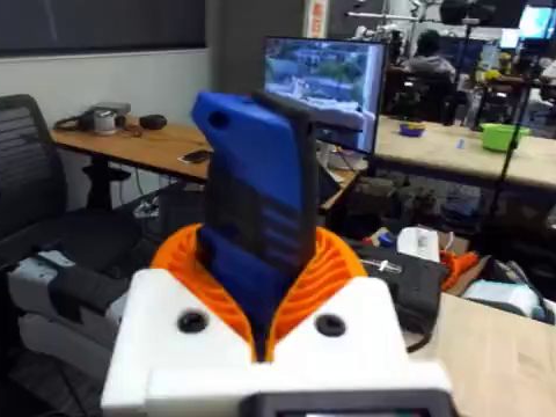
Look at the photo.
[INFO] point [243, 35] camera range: 2687 mm
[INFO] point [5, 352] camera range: 1495 mm
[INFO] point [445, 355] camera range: 691 mm
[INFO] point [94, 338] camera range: 446 mm
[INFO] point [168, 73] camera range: 2599 mm
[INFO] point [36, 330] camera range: 475 mm
